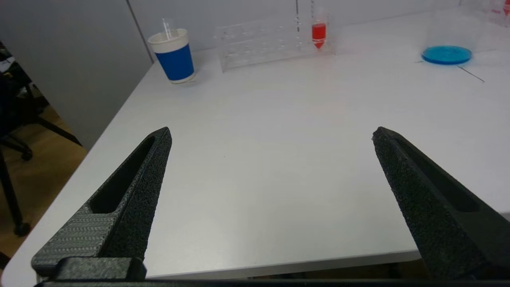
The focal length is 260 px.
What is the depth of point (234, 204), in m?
0.277
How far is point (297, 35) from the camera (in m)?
0.598
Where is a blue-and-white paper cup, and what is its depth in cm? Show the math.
Position in the image: (170, 49)
Endpoints: (159, 60), (190, 53)
Size in the image = √((190 − 159)² + (60 − 53)²) = 32 px
Physical size ≈ 6.5 cm
Depth = focal length × physical size ÷ size in the image = 260 × 6.5 ÷ 32 = 52.8 cm
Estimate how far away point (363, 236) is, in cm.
22.5
